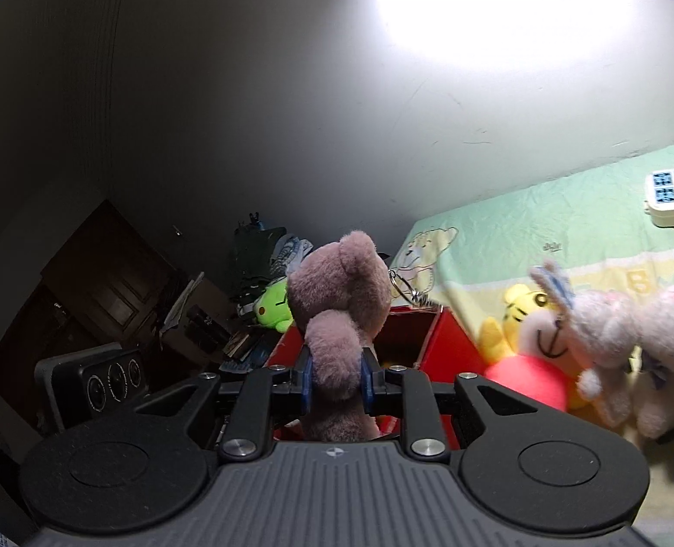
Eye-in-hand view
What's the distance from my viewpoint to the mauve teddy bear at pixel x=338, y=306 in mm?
approximately 139 millimeters
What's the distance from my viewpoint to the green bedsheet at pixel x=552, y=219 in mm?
approximately 455 millimeters
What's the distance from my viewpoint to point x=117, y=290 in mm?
approximately 2332 millimeters
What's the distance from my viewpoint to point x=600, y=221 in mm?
approximately 367 millimeters
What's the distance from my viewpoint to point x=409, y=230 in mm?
approximately 863 millimeters
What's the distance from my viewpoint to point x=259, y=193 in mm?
approximately 1098 millimeters
